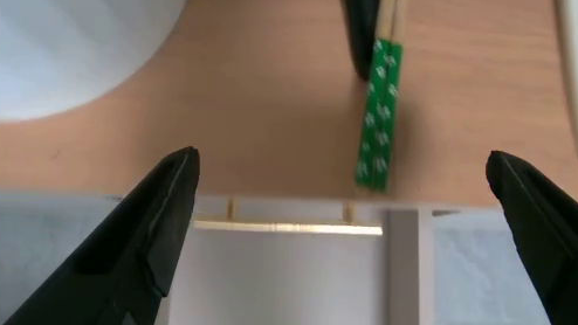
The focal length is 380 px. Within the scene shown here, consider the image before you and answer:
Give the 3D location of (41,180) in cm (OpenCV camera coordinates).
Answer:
(-11.4, 0.9, 18.4)

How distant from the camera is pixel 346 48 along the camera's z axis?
0.203 metres

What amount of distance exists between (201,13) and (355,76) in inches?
3.43

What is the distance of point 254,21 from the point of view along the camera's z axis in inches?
8.06

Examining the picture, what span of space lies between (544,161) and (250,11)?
0.175 m

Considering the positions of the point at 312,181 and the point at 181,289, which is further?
the point at 181,289

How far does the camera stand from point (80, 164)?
186mm

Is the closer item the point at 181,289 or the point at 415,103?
the point at 415,103

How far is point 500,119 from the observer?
195mm

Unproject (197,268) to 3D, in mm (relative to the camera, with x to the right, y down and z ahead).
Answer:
(-138, 161, 585)

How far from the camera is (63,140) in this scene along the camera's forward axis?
18.7 cm

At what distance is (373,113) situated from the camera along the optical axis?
0.191 metres

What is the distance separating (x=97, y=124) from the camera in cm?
19.0

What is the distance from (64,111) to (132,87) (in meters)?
0.033

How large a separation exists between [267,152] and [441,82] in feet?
0.328

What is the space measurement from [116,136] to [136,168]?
1.9 centimetres

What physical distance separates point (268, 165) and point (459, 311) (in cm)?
89.4

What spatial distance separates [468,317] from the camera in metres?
0.885

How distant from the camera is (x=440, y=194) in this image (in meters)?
0.186

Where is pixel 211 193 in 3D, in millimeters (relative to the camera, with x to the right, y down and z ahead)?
(-37, 15, 185)

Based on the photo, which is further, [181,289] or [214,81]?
[181,289]
